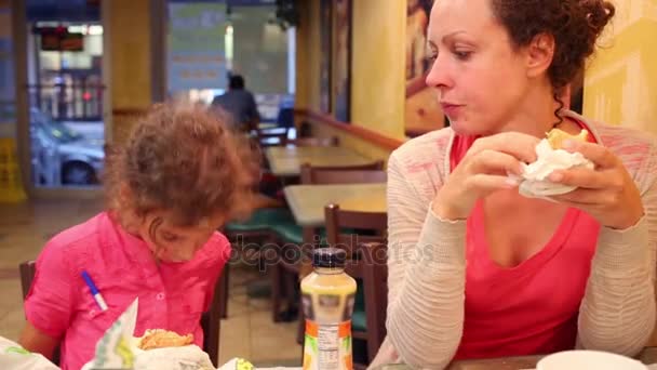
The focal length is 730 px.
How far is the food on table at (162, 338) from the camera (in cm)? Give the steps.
Opposite edges: (137, 341), (192, 335)
Physical size parallel to the image plane ≈ 7.8 cm
Size in pixels = √((192 - 137)² + (341 - 335)²) = 55 px
Distance from the camera = focal length × physical size / size in pixels = 730 × 7.8 / 55 = 103.5 cm
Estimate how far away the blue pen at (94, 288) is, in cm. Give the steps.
Opposite edges: (82, 270), (106, 310)
Physical size parallel to the image plane ≈ 9.1 cm
Size in pixels = √((106 - 82)² + (310 - 270)²) = 47 px
Distance from the camera = focal length × physical size / size in pixels = 730 × 9.1 / 47 = 141.3 cm
